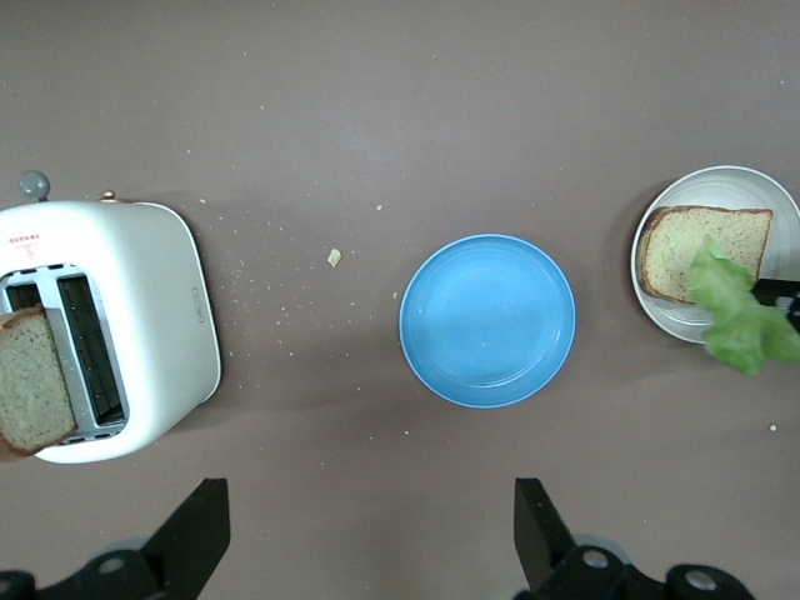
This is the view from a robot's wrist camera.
1. Should the gripper head left in the camera's view if it wants to get sideways closer to the white toaster?
a: yes
b: no
a
2. In a left-right flipped copy of this image, is the white toaster to the left or right of the gripper?
a: left
b: right
b
